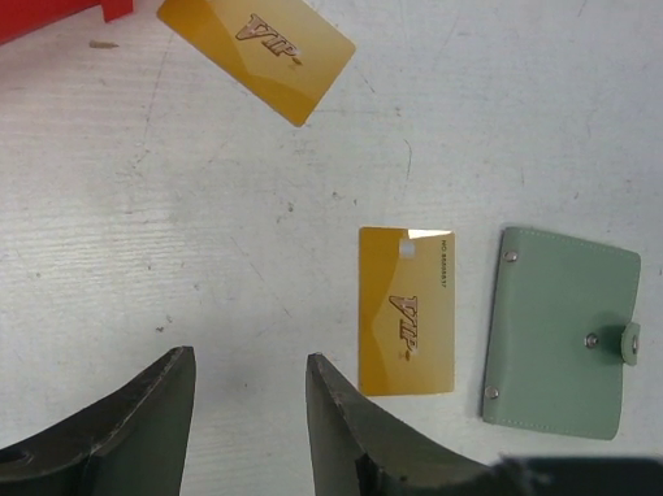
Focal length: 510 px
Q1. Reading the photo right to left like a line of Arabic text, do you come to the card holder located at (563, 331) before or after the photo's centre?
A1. before

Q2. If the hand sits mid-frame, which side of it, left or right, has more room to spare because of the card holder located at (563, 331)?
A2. left

